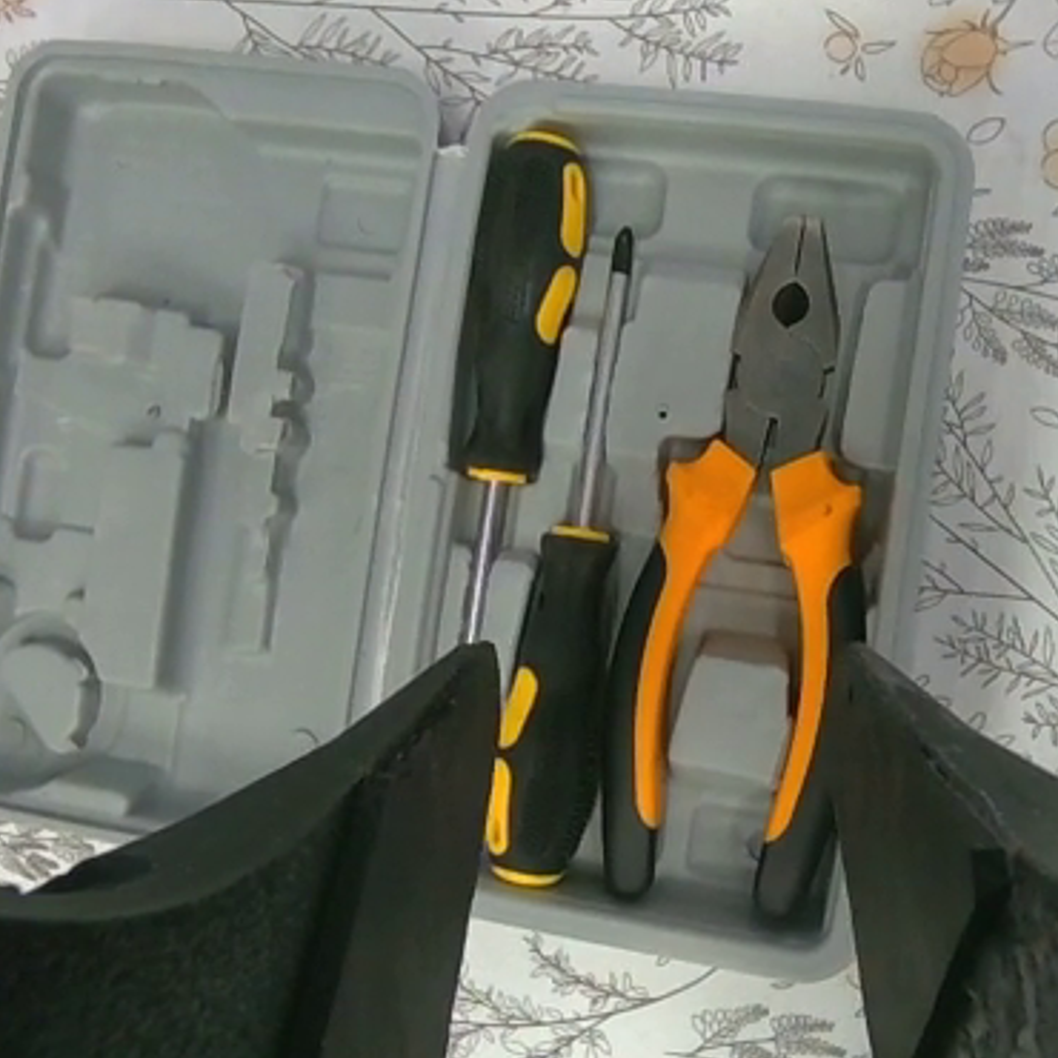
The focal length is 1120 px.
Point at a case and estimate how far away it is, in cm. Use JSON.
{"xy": [175, 436], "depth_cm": 28.7}
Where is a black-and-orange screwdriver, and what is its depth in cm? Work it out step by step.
Pixel: (536, 193)
Edges: (454, 377), (550, 393)
Size in the image = sqrt((550 - 454)^2 + (393 - 377)^2) = 97 px
Actual size ≈ 2.3 cm
Distance = focal length * actual size / size in the image = 1120 * 2.3 / 97 = 26.6 cm
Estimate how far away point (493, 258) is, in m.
0.267
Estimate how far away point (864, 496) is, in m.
0.260
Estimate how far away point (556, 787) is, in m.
0.257
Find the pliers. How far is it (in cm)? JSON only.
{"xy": [784, 341], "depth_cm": 25.9}
